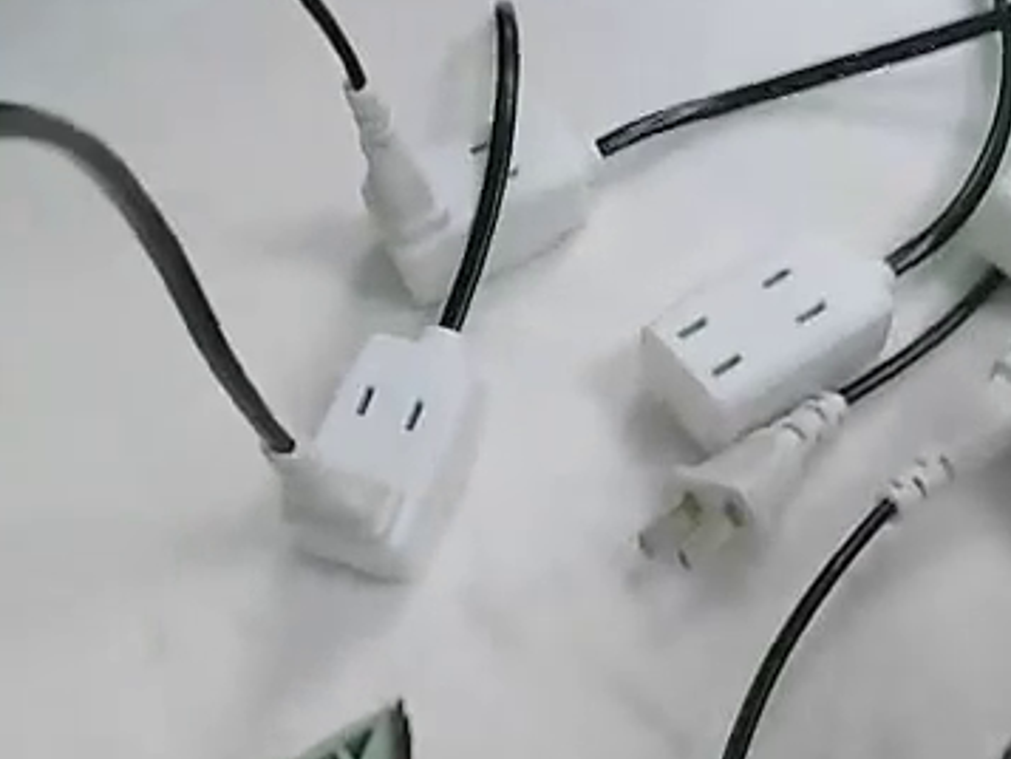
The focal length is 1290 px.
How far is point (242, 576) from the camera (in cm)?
29.0
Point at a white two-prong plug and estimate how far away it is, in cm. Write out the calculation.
Pixel: (372, 494)
Opposite edges: (317, 552), (466, 360)
Span in pixels = √((466 − 317)² + (552 − 360)²) = 243 px
True span ≈ 5.4 cm
Depth = focal length × true span / span in pixels = 1290 × 5.4 / 243 = 28.7 cm
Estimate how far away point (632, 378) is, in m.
0.295
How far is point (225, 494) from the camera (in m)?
0.299
